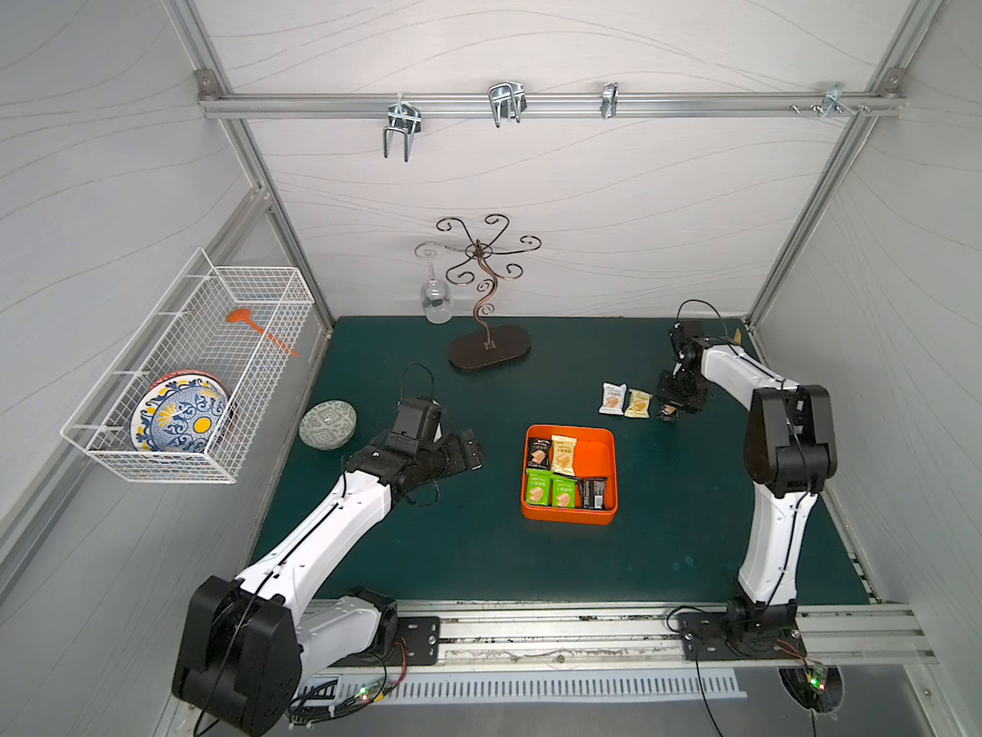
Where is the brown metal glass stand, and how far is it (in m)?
(507, 346), 1.162 m
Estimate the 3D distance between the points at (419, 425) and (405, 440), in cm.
2.8
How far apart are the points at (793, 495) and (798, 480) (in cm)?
3.0
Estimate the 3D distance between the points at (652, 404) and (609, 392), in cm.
10.4
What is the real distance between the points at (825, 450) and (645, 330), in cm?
68.0
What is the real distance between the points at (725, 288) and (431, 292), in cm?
78.8
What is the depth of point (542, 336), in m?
1.181
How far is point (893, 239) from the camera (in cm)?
85.9
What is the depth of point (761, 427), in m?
0.577
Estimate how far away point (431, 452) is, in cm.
71.0
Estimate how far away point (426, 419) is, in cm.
66.4
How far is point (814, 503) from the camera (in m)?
0.594
